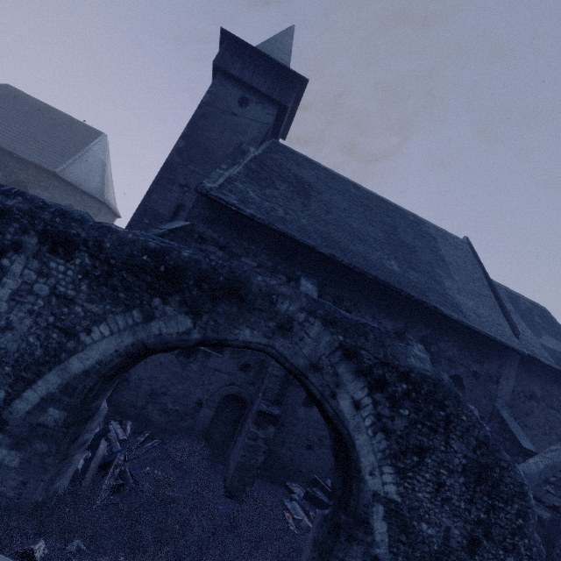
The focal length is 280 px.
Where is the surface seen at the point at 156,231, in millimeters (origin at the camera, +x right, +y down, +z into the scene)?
(-3529, -1384, 7980)

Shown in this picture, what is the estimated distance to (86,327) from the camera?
14.6 ft

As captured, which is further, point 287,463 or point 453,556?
point 287,463

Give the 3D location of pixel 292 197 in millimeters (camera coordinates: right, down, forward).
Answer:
(475, -3325, 11258)

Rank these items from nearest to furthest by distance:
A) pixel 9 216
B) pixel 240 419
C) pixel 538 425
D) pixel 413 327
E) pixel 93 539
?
pixel 93 539, pixel 9 216, pixel 240 419, pixel 413 327, pixel 538 425

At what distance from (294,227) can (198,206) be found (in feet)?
10.7

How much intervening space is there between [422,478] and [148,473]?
545 cm

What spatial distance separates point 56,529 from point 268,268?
7.18m

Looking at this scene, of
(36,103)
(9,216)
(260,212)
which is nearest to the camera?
(9,216)

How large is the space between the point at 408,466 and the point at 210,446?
18.8 feet

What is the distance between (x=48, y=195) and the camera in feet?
52.2

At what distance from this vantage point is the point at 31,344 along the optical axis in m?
4.29

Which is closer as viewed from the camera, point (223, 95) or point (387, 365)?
point (387, 365)

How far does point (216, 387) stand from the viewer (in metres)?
8.48

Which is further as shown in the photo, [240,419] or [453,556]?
[240,419]

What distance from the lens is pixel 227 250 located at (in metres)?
9.12

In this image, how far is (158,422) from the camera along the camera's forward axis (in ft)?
26.3

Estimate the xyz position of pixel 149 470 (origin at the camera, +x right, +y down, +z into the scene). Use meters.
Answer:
(-2.84, 4.11, 6.07)

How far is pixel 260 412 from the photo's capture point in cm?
722

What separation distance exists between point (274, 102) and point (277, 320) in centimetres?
1216

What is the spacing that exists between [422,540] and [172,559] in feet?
13.0

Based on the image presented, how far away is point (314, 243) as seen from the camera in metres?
9.34

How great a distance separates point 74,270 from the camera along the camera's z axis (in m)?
4.54
